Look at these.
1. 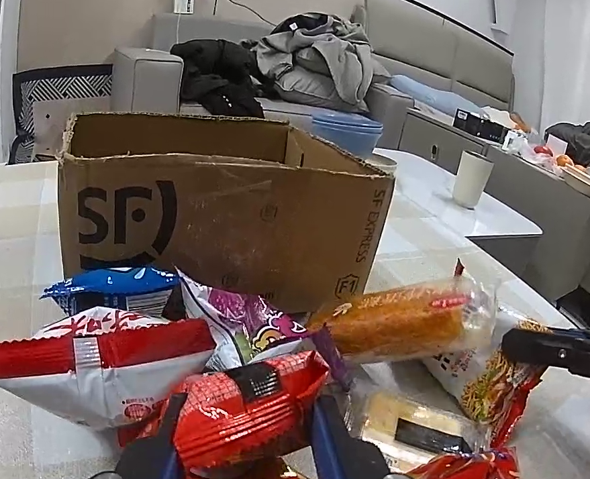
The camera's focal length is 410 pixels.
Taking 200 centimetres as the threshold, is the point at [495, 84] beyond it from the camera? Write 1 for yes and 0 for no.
1
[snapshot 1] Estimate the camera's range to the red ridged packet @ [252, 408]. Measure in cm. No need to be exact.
Approximately 11 centimetres
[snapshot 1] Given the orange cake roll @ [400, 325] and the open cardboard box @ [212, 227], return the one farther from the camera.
The open cardboard box
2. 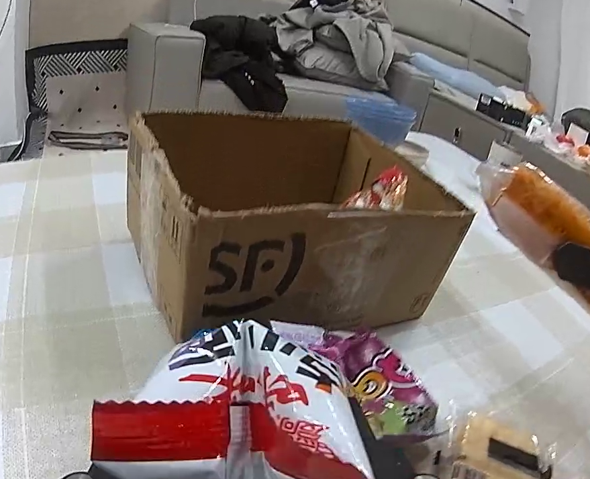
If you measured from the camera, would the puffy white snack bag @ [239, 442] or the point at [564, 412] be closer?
The puffy white snack bag @ [239, 442]
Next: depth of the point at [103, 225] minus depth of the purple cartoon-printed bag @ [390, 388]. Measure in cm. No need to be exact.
Approximately 18 centimetres
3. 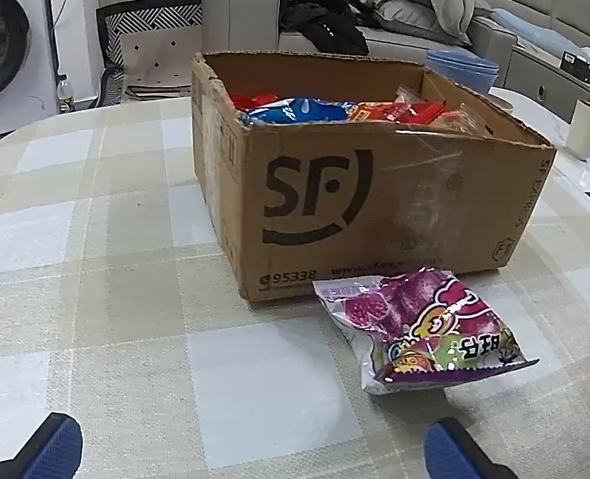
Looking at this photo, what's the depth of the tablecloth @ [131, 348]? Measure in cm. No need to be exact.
Approximately 26 centimetres
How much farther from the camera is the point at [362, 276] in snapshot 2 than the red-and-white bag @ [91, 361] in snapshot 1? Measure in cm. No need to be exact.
16 centimetres
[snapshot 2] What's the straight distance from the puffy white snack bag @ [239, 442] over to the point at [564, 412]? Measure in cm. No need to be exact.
Approximately 40 centimetres
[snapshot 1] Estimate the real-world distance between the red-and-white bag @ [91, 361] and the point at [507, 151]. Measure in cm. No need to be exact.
Approximately 188 centimetres
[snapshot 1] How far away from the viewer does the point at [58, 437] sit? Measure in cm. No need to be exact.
Approximately 20 centimetres
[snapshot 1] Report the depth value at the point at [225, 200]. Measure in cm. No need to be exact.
Approximately 29 centimetres
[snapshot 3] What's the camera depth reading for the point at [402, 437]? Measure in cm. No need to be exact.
Approximately 23 centimetres
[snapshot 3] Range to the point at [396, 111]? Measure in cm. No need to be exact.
Approximately 31 centimetres
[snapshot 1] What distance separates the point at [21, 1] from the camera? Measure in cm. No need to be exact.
Approximately 162 centimetres
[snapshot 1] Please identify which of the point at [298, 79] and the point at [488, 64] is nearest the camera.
The point at [298, 79]
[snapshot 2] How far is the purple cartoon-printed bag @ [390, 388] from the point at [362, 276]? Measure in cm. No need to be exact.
Approximately 9 centimetres
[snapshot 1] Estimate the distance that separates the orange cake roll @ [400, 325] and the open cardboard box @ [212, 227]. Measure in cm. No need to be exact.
Approximately 15 centimetres
